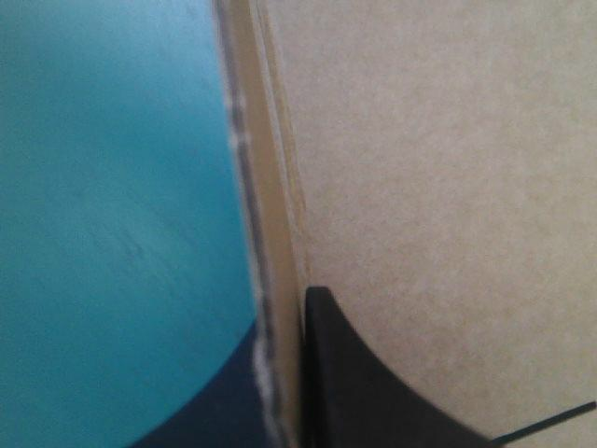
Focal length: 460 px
Find the difference in distance from the camera, the spot at pixel <26, 367> versus the spot at pixel <237, 191>.
About 0.054 metres.
Checking: how far is the spot at pixel <26, 367> from the spot at pixel <237, 191>?
0.195 metres
Which object lies further away from the lens, the spot at pixel <188, 124> or the spot at pixel <194, 408>?
Looks like the spot at pixel <188, 124>.
The spot at pixel <160, 216> — depth?
I'd say 0.272 metres.
What is the Euclidean distance between the spot at pixel <91, 108> and the spot at pixel <153, 187>?
About 0.061 metres apart.
Distance, the spot at pixel <194, 408> to the spot at pixel <160, 216>?
They're about 0.214 metres apart.
